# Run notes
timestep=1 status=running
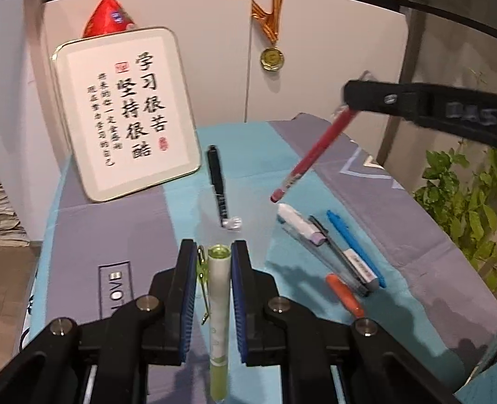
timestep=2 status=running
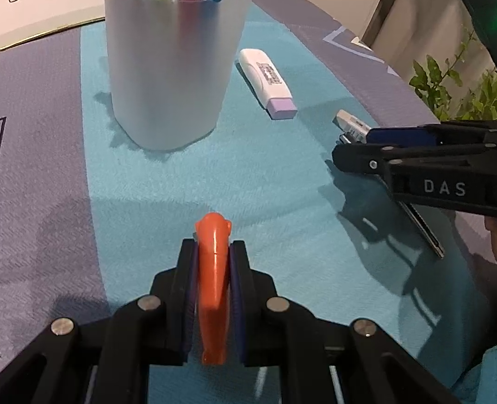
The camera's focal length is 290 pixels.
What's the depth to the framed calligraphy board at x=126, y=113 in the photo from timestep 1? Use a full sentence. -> The distance between the camera and the framed calligraphy board at x=126, y=113 in the photo from timestep 1 comes out to 36.4 centimeters.
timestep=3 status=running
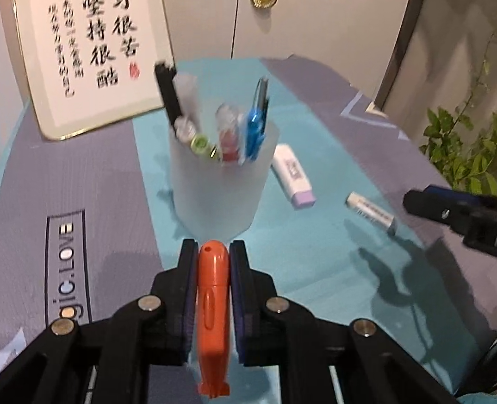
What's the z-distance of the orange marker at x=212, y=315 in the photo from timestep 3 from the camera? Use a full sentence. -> The distance between the lens and the orange marker at x=212, y=315 in the photo from timestep 3 is 10.3 centimeters.
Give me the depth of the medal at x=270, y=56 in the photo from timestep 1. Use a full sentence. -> The distance between the lens and the medal at x=270, y=56 in the photo from timestep 1 is 65.5 centimeters.
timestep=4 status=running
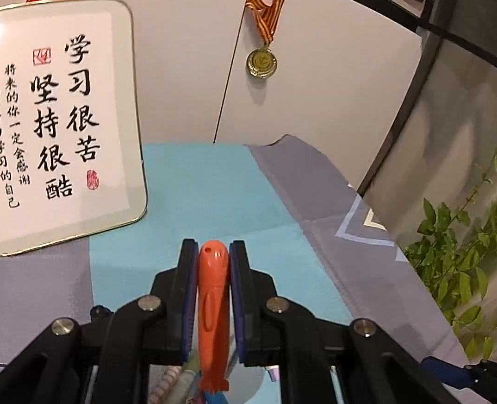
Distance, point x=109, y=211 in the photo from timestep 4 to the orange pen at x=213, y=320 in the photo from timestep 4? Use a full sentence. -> The actual distance between point x=109, y=211 in the photo from timestep 4 and the orange pen at x=213, y=320 in the photo from timestep 4 is close to 21.3 centimeters.
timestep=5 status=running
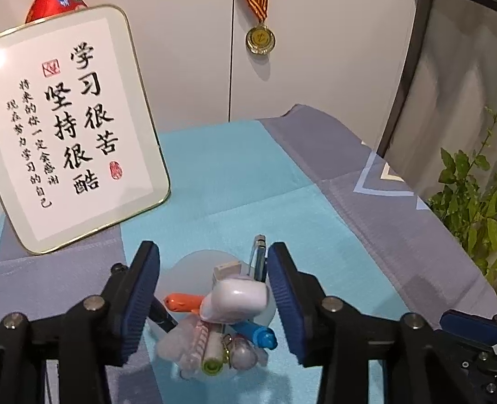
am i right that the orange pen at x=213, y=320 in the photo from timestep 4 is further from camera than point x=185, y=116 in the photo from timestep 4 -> Nope
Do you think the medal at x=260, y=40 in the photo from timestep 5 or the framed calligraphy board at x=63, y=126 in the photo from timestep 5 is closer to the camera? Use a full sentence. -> Out of the medal at x=260, y=40 in the photo from timestep 5 and the framed calligraphy board at x=63, y=126 in the photo from timestep 5, closest to the camera is the framed calligraphy board.
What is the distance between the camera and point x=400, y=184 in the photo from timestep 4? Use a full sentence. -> As far as I can tell, point x=400, y=184 in the photo from timestep 4 is 86.0 centimeters from the camera.
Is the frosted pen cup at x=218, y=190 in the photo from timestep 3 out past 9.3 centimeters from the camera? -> Yep
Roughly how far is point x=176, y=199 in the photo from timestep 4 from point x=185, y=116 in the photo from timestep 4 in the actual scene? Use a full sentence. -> Point x=185, y=116 in the photo from timestep 4 lies at a distance from point x=176, y=199 in the photo from timestep 4 of about 30.1 centimeters.
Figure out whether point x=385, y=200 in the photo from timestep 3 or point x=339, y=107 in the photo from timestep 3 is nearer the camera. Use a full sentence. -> Depth-wise, of point x=339, y=107 in the photo from timestep 3 and point x=385, y=200 in the photo from timestep 3, the nearer is point x=385, y=200 in the photo from timestep 3.
